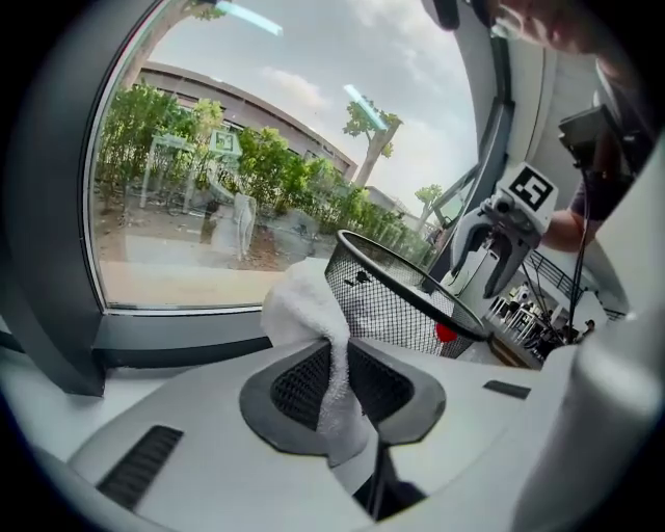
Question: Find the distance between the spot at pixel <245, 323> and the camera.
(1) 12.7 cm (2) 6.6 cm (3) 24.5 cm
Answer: (3)

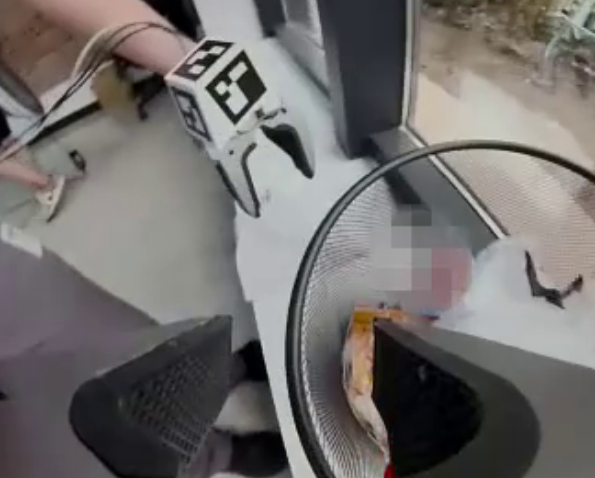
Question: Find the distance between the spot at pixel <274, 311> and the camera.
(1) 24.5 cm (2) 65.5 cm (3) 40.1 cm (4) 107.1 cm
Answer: (3)

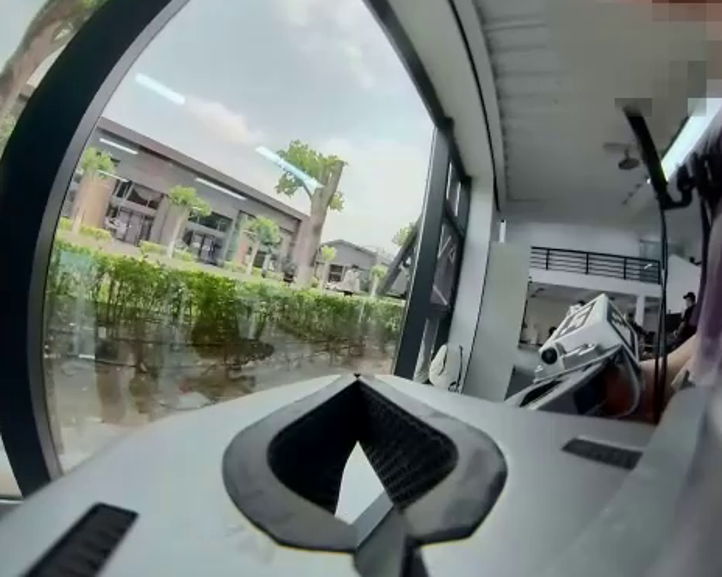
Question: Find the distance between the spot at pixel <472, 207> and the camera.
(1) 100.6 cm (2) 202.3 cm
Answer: (2)

